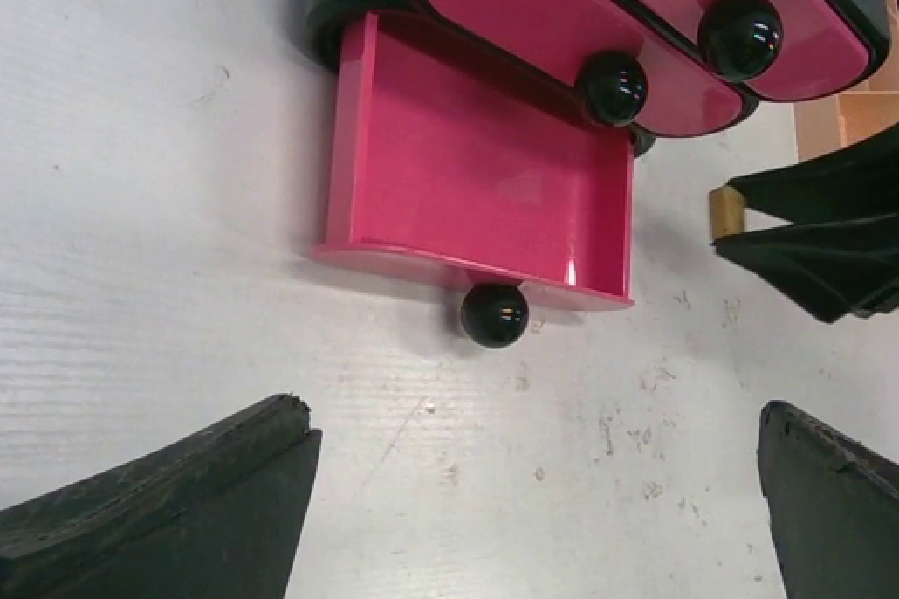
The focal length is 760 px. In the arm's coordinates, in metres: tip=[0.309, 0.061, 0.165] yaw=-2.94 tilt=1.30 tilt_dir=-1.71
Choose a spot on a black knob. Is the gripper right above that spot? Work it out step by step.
Black knob: pixel (739, 39)
Going straight down, the gripper lands at: (176, 452)
Gap right in the picture: about 0.106 m
Gap up in the picture: about 0.143 m
Picture right, in the arm's axes = (cos(yaw), sin(yaw)) = (cos(-2.94), sin(-2.94)) = (-0.980, -0.200)
Picture up, in the arm's axes = (-sin(yaw), cos(yaw)) = (0.200, -0.980)
Move = gap right * picture right + gap up * picture up = 0.106 * (-0.980, -0.200) + 0.143 * (0.200, -0.980) = (-0.075, -0.161) m
New position = tip + move = (0.309, 0.061) + (-0.075, -0.161) = (0.234, -0.100) m
Length of the move = sqrt((-0.075)^2 + (-0.161)^2) = 0.178 m
Lined up (within 0.02 m)? 0.178 >= 0.02, so no
